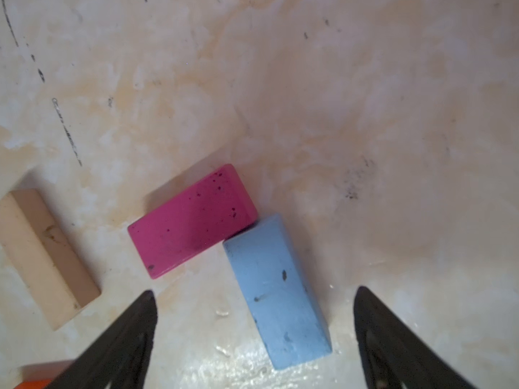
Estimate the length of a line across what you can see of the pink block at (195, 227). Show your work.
Real size ≈ 2.8 cm
Edge pixels: (177, 195), (207, 248)
Size in the image = √((207 - 177)² + (248 - 195)²) = 61 px
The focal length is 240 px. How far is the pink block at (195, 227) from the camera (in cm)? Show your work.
Distance = focal length · real size / size in the image = 240 · 2.8 / 61 = 11.0 cm
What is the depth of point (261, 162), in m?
0.125
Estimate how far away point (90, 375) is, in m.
0.064
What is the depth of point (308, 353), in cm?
10.8
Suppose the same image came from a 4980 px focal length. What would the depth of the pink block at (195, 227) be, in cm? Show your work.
Distance = focal length · real size / size in the image = 4980 · 2.8 / 61 = 228.6 cm
